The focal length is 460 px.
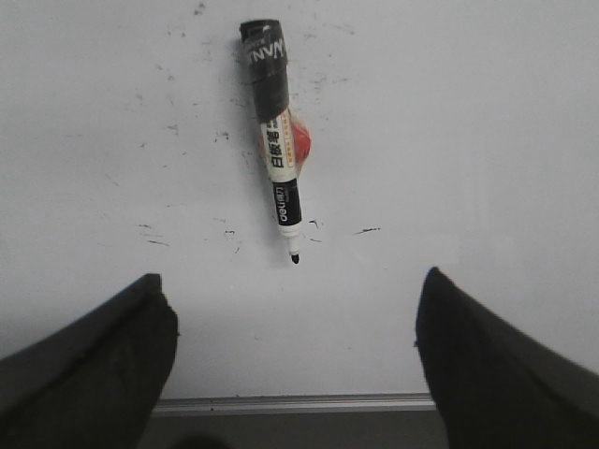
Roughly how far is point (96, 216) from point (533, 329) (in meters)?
0.31

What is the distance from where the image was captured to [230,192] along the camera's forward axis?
0.925ft

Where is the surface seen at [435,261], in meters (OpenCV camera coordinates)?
(0.091, 0.039, 0.309)

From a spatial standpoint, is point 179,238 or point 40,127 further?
point 179,238

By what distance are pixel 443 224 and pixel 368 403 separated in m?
0.16

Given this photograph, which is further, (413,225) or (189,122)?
(413,225)

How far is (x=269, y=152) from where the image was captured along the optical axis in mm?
245

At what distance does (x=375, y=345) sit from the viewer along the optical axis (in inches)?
13.42

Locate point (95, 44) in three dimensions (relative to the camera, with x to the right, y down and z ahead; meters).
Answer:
(-0.107, -0.083, 0.242)

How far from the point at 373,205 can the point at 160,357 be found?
20.4cm

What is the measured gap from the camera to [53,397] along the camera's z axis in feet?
0.22

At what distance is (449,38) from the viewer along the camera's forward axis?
0.25 m

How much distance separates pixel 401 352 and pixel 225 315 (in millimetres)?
134

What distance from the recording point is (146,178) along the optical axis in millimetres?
276

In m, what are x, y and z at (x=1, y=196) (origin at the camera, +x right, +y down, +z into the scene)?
(-0.180, -0.004, 0.279)

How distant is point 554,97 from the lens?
0.26 meters

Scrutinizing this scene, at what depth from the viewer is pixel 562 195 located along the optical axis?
0.29 meters

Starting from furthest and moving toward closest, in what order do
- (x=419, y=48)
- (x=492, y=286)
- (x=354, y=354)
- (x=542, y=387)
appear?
1. (x=354, y=354)
2. (x=492, y=286)
3. (x=419, y=48)
4. (x=542, y=387)

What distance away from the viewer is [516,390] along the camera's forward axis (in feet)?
0.24

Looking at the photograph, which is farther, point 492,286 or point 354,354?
point 354,354

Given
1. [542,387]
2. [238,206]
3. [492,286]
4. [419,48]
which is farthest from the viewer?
[492,286]

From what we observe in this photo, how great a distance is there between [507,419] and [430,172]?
0.707ft

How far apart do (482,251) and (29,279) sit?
300 mm
